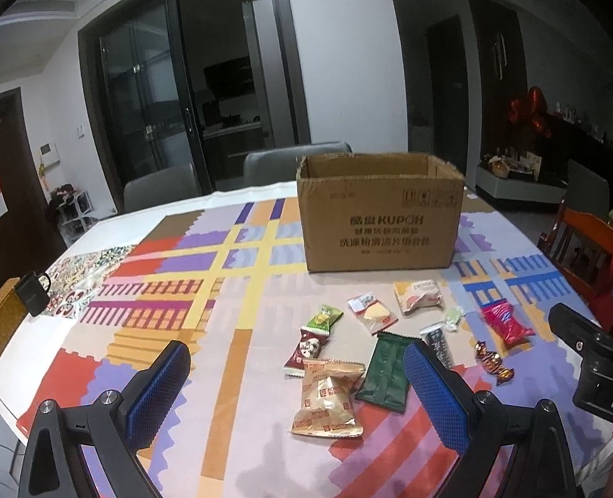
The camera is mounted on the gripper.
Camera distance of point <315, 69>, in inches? 48.5in.
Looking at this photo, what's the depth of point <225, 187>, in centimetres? 327.8cm.
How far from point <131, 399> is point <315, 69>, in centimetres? 160.0cm.
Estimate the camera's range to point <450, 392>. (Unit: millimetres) 69mm.
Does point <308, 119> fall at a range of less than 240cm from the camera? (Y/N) Y.
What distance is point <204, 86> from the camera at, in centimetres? 298.1cm.
